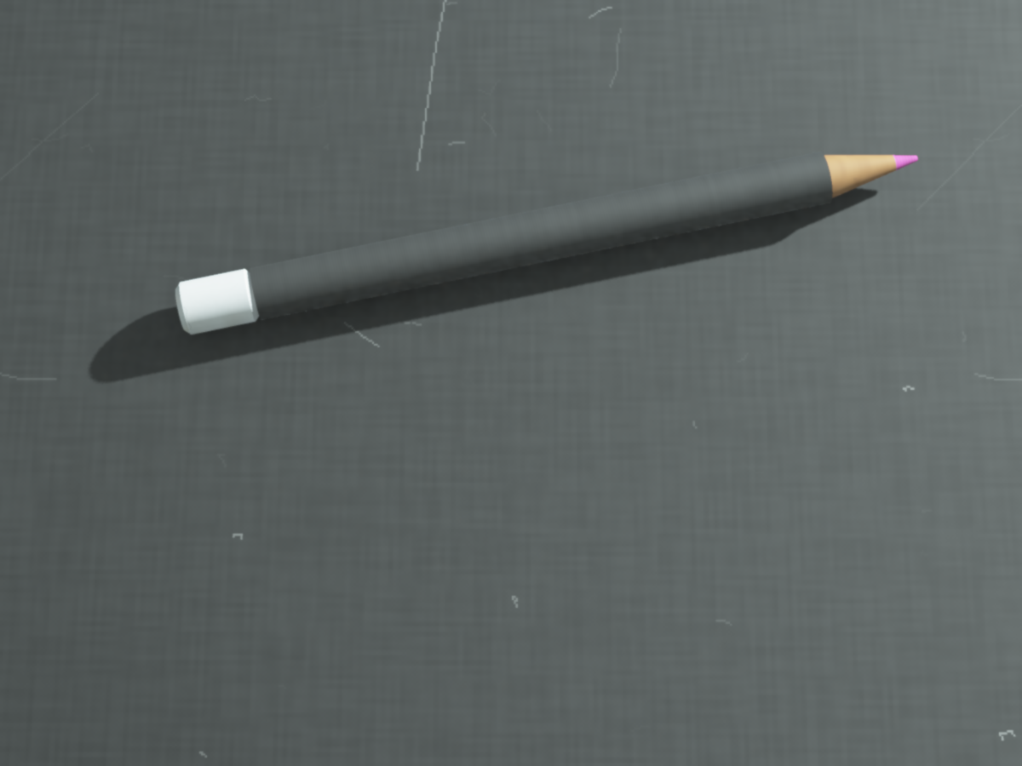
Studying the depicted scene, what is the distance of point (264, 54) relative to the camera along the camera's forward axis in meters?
0.36

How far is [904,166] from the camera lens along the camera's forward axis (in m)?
0.35

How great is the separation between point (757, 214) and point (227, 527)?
110 millimetres

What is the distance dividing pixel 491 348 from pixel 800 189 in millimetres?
63

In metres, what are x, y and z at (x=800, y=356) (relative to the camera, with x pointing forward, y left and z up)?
(0.342, -0.052, 0.005)

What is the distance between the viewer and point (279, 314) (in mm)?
340

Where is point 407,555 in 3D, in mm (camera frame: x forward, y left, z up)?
(333, 18, -30)

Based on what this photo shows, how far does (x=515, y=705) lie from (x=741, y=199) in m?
0.10

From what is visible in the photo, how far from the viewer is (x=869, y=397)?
0.34 metres

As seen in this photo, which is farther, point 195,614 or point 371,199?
point 371,199

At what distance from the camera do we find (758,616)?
32.9 cm

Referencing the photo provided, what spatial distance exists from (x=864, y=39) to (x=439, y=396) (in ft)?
0.35

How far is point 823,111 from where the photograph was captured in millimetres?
356

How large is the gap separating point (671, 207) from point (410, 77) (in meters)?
0.06

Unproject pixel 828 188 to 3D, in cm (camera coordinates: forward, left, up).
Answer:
(34.3, -5.7, 3.5)

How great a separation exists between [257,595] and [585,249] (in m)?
0.09

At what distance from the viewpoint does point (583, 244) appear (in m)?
0.34

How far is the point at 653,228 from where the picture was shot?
0.34 metres

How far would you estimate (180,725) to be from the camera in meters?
0.33
